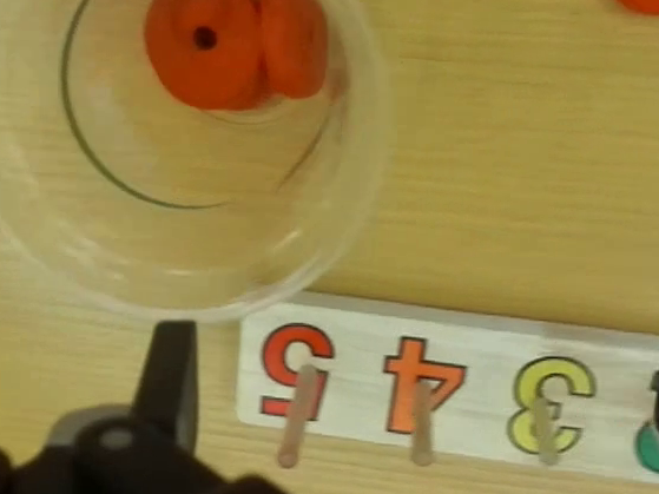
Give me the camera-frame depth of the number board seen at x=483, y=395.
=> It's roughly 31.5 cm from the lens.
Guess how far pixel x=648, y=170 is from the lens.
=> About 28.6 cm.
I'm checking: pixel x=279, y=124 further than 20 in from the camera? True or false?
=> False.
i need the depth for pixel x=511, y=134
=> Approximately 28.5 cm.
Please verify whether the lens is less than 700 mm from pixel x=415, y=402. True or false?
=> True.
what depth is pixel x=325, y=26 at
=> 25.3 cm from the camera.
